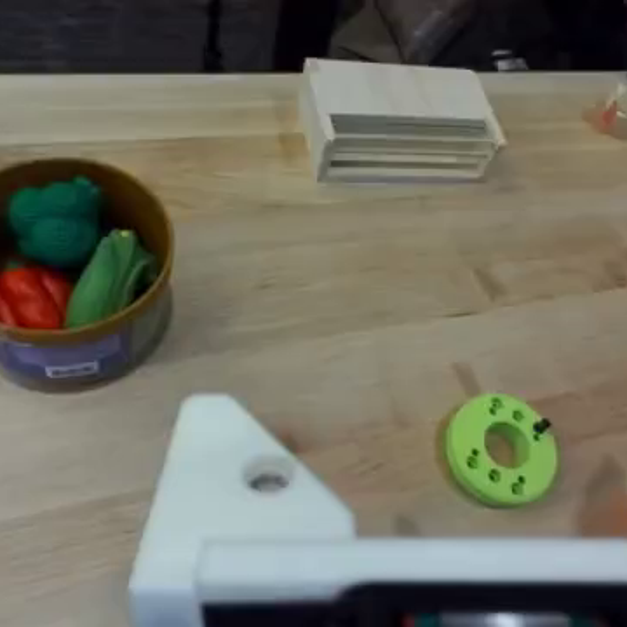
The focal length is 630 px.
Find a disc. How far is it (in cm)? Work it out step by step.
Position in the image: (504, 486)
Edges: (444, 450), (556, 450)
Apparent size = 556 - 444 = 112 px
True size: about 9.1 cm
Distance = focal length * true size / apparent size = 630 * 9.1 / 112 = 51.2 cm
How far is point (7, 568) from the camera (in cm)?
38.5
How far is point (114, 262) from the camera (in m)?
0.411
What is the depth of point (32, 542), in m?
0.395
